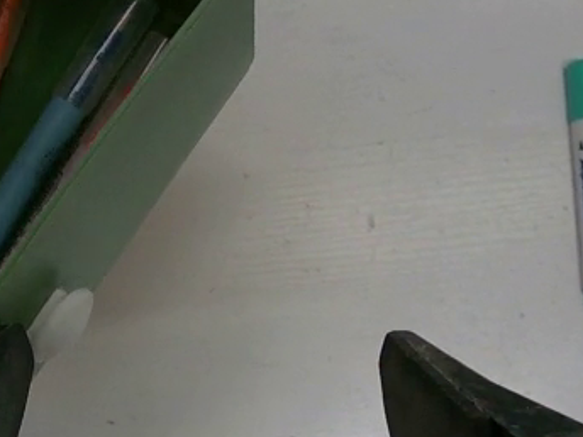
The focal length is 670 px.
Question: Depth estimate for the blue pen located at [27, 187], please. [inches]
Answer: 7.4 in

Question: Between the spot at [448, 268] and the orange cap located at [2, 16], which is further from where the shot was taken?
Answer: the spot at [448, 268]

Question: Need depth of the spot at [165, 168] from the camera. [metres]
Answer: 0.188 m

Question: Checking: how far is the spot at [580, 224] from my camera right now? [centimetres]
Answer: 35.2 cm

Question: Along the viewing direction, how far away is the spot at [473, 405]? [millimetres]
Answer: 98 mm

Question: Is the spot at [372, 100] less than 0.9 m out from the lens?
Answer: yes

